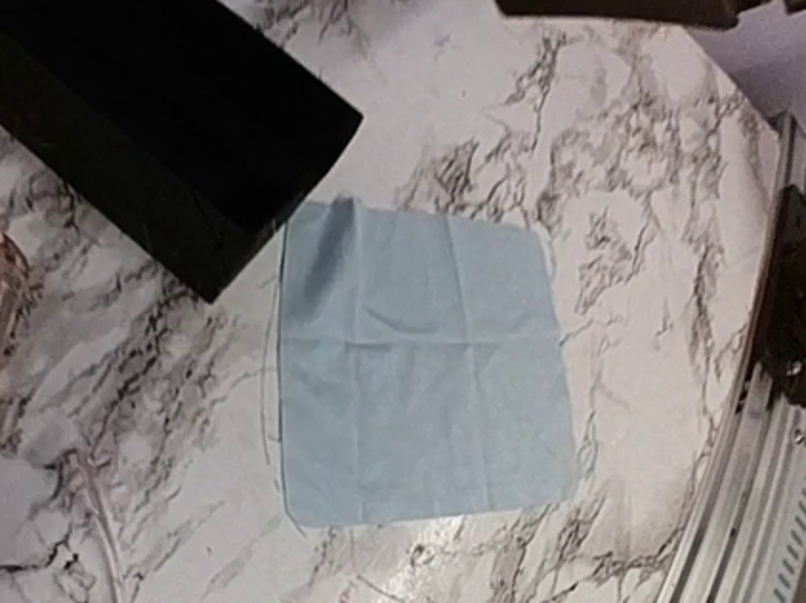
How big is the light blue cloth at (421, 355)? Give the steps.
Real span ≈ 13.2 cm
Opposite edges: (412, 215), (432, 516)
Span in pixels = √((432 − 412)² + (516 − 215)²) = 302 px
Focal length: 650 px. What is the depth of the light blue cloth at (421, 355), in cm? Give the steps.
Depth = focal length × real span / span in pixels = 650 × 13.2 / 302 = 28.4 cm
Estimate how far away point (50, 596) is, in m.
0.190
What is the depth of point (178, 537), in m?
0.213
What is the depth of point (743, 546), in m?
0.321
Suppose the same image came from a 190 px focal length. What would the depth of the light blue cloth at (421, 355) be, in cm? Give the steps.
Depth = focal length × real span / span in pixels = 190 × 13.2 / 302 = 8.3 cm
